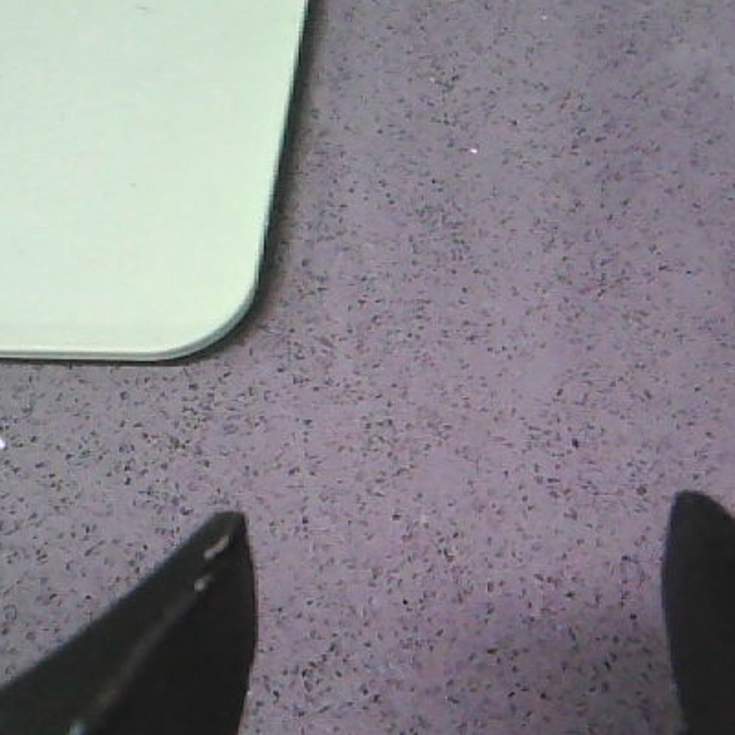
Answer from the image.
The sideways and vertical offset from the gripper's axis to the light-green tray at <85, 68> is 17.4 cm left and 3.4 cm up.
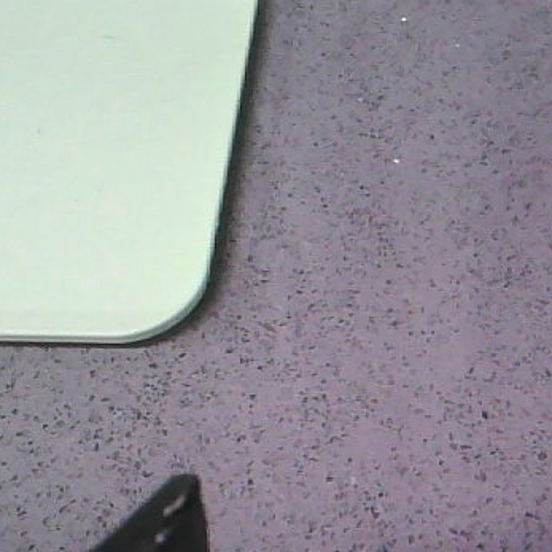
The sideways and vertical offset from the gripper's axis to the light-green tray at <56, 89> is 17.5 cm left and 3.4 cm up.
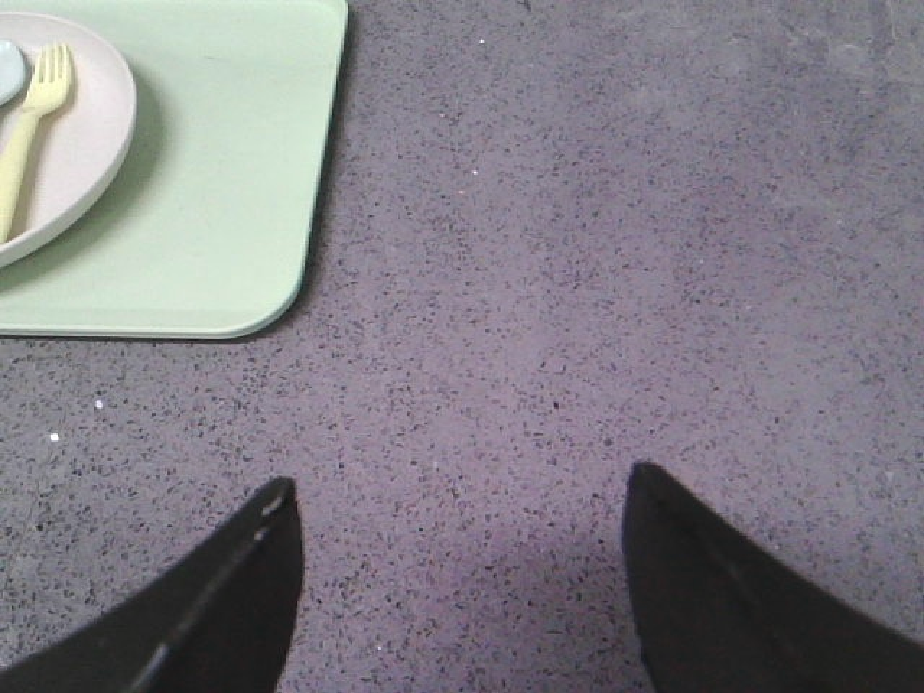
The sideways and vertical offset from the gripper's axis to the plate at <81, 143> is 21.1 cm left and 2.9 cm up.
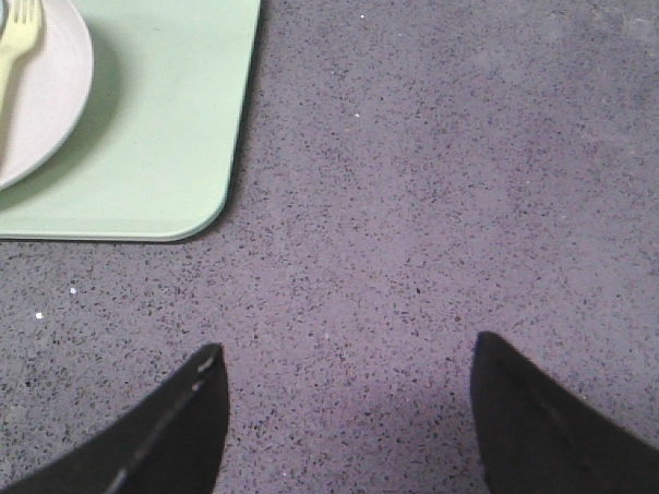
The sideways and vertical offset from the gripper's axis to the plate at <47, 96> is 22.0 cm left and 2.5 cm up.
